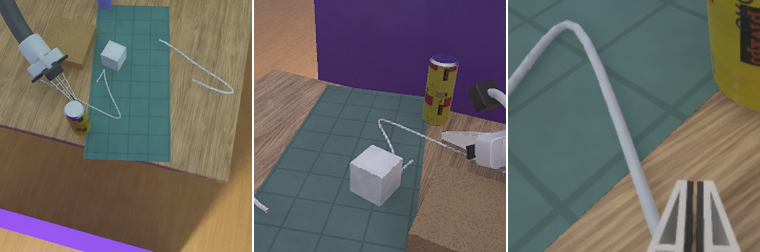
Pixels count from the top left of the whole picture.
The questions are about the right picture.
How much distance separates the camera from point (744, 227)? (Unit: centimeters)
approximately 11.5 centimeters
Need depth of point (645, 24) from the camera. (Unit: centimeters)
approximately 19.6 centimeters
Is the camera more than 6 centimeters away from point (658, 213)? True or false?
true
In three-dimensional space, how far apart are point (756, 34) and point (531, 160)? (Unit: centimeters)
approximately 9.8 centimeters
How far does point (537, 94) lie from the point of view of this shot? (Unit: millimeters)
approximately 179 millimeters
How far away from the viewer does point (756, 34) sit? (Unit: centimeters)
approximately 11.1 centimeters
